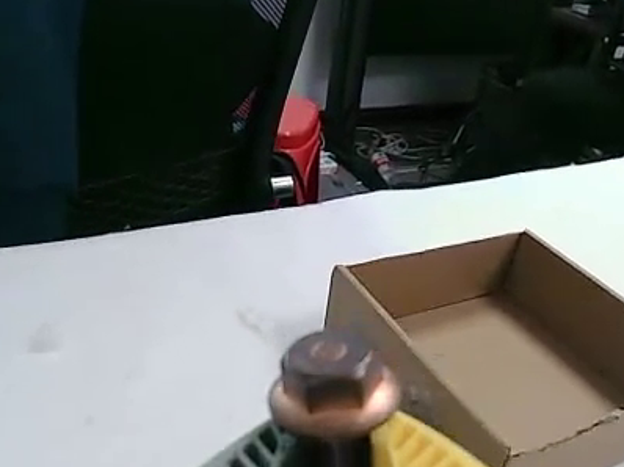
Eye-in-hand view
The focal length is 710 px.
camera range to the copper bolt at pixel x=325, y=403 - 0.110 meters.
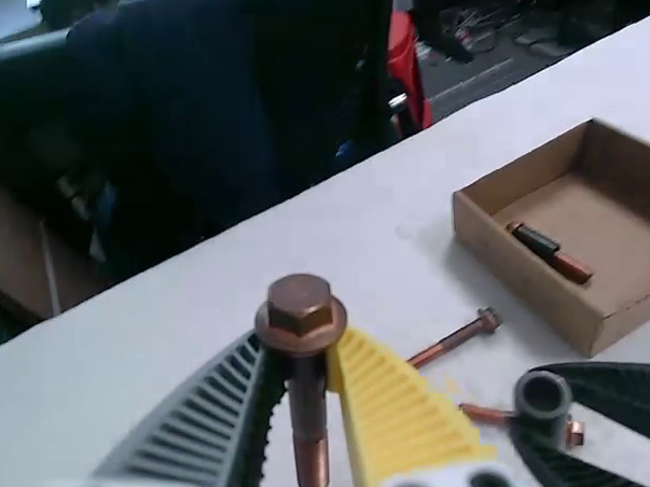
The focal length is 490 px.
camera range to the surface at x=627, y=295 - 0.358 meters.
